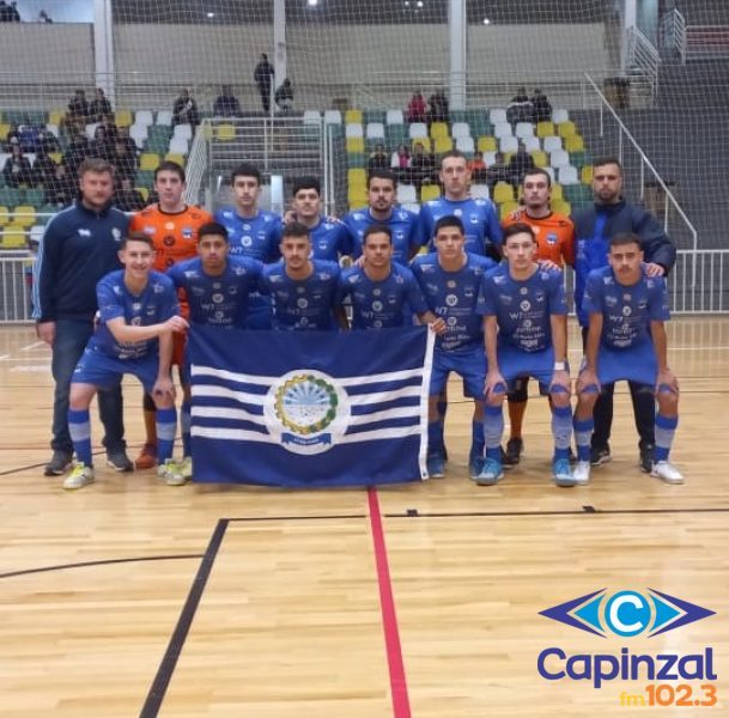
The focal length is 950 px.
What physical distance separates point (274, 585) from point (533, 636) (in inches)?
40.6

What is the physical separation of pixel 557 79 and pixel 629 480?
14.8 meters

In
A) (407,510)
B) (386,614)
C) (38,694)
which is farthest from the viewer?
(407,510)

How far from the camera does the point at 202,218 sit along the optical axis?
5621mm

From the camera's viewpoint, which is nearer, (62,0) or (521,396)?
(521,396)

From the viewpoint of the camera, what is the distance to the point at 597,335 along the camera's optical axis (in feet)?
16.9

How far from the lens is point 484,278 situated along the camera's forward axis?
5.14m

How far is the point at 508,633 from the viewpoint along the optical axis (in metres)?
3.15

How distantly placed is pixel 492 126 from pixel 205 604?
1470cm

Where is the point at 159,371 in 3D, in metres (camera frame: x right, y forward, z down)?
(-1.12, 5.20, 0.07)

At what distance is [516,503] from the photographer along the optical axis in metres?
4.75

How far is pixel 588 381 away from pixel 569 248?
0.93m

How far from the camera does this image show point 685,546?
4.03 m

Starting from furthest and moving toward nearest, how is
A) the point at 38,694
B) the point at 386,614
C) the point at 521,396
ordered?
the point at 521,396, the point at 386,614, the point at 38,694

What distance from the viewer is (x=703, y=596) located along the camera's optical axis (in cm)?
344

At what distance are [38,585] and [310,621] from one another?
1.14m

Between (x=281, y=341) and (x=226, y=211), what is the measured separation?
1.19 metres

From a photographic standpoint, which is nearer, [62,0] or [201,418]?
[201,418]

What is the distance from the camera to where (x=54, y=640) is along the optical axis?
10.3ft

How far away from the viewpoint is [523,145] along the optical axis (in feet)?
53.5

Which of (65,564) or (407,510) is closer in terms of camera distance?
(65,564)

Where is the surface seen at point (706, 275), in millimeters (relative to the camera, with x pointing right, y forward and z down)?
(5167, 14305, -1256)

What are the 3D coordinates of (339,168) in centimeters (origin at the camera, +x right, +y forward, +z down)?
(-42, 1597, -322)
